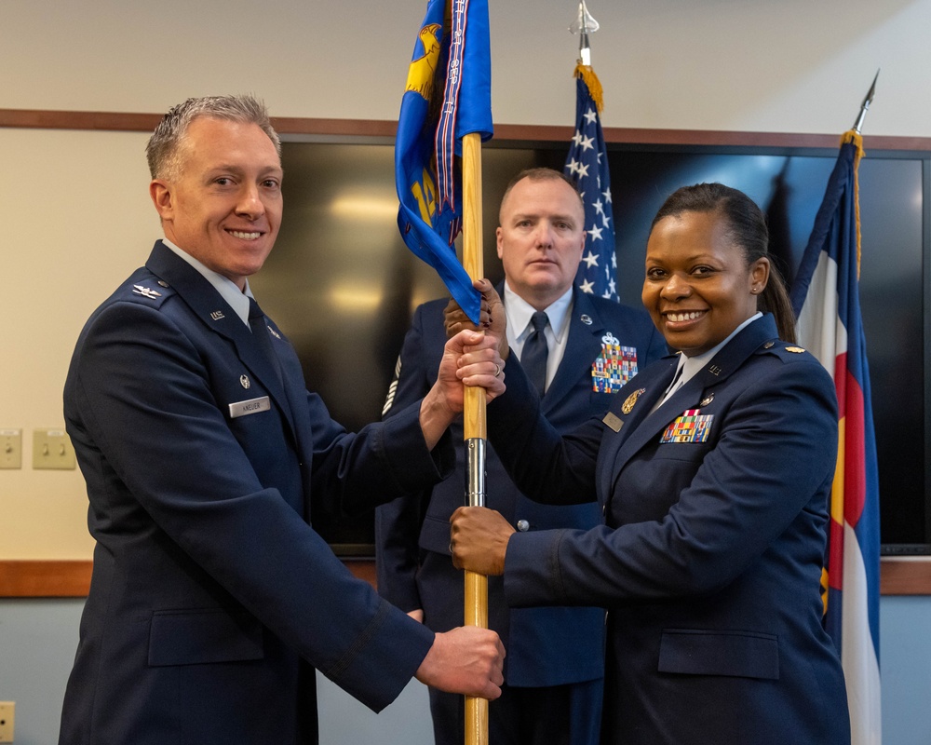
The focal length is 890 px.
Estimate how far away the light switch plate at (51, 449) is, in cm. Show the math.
Endpoints: (32, 452), (74, 452)
Actual size ~ 14.5 cm
Size in the image = 74 - 32 = 42 px
Distance = focal length * actual size / size in the image = 890 * 14.5 / 42 = 307.3 cm
